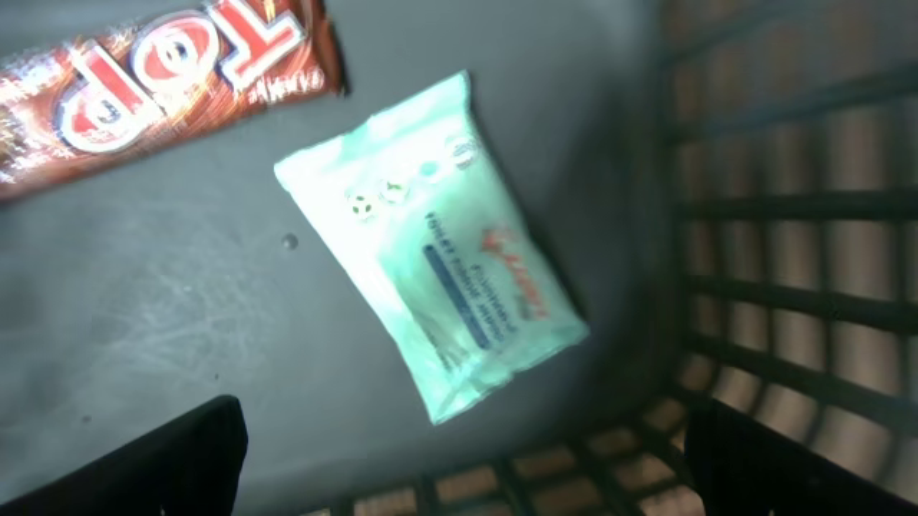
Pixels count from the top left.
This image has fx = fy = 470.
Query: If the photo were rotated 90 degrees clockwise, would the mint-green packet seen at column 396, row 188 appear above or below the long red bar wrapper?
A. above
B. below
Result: B
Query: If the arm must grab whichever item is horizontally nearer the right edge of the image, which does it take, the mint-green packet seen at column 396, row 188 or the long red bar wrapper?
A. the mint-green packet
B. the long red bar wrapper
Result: A
